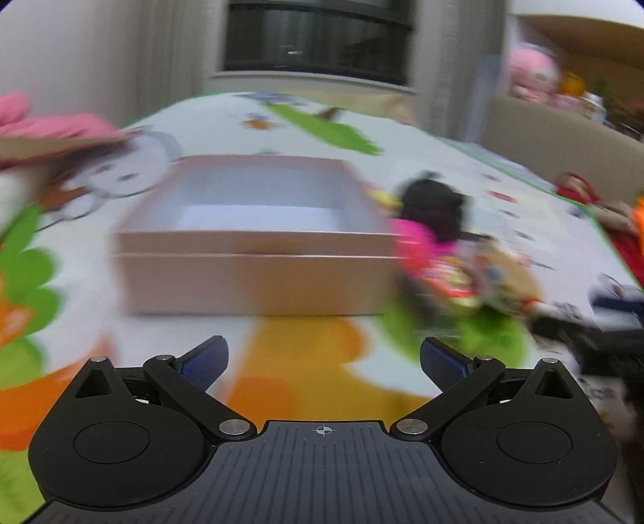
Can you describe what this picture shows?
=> A black two-fingered gripper faces an open, pale pink box on a colourful cartoon-patterned surface, with a blurry cluster of small items to the right and a window behind.
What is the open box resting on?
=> A colourful cartoon-patterned sheet or mat
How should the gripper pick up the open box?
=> Gently pinch one of its side walls
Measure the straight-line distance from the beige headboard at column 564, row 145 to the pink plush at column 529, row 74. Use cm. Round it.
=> The distance is about 49cm.
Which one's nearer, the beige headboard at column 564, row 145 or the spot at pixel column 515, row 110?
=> It's the beige headboard at column 564, row 145.
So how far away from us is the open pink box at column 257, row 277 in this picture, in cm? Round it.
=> Roughly 19cm from the viewpoint.
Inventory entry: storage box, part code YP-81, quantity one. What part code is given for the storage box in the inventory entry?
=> YP-81
